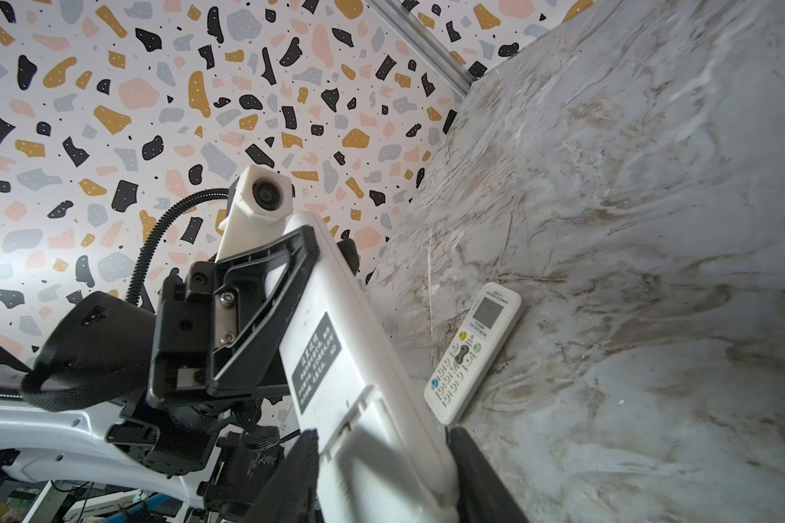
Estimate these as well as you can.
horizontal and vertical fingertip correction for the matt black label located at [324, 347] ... Left 2.0 cm / up 1.3 cm.
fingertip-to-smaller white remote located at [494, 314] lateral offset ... Right 10.6 cm.
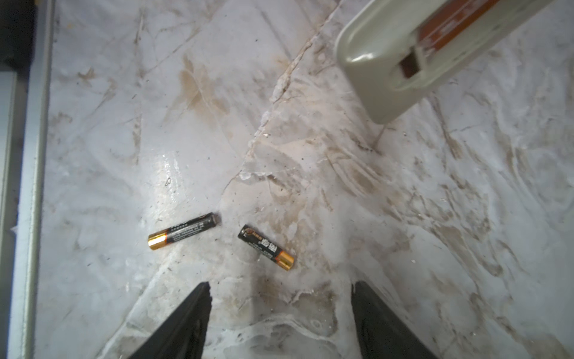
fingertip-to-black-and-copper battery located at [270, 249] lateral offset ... Left 0.7 cm.
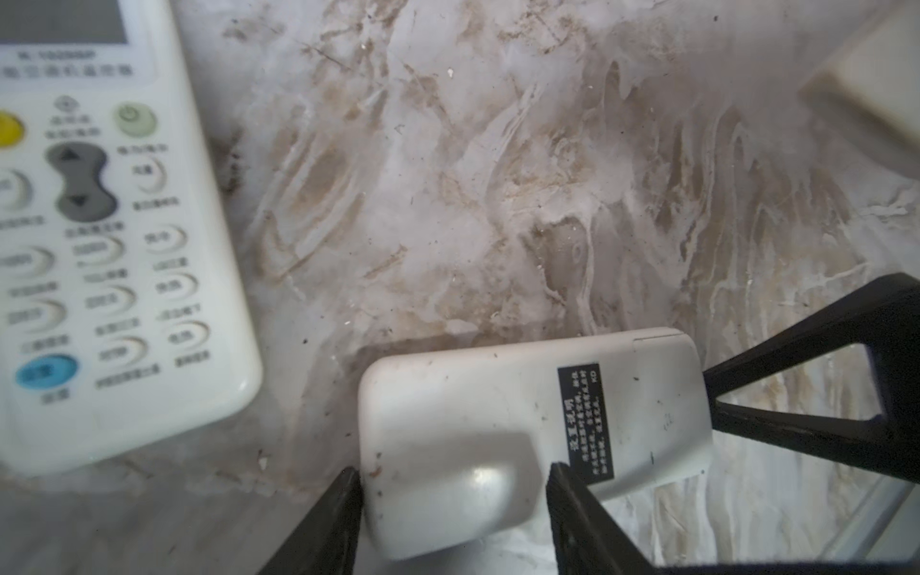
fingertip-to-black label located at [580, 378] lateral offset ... Right 4.5 cm.
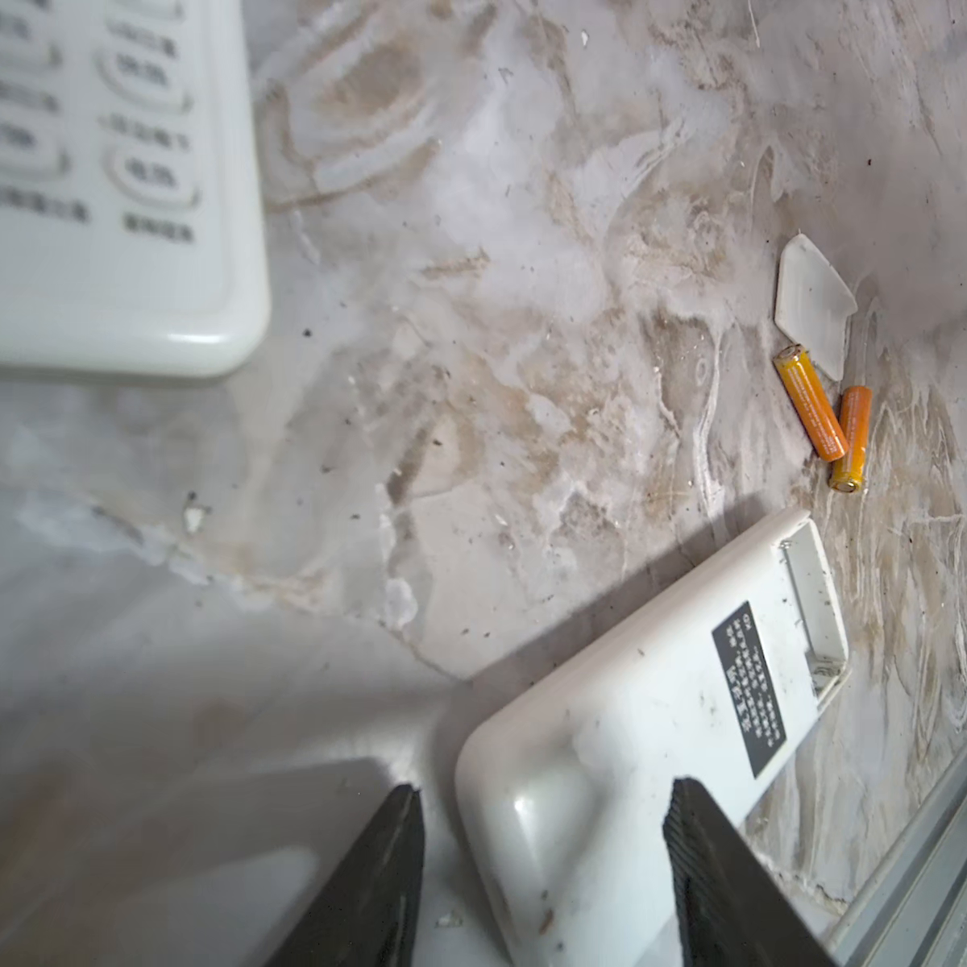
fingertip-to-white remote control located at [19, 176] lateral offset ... Left 5.5 cm.
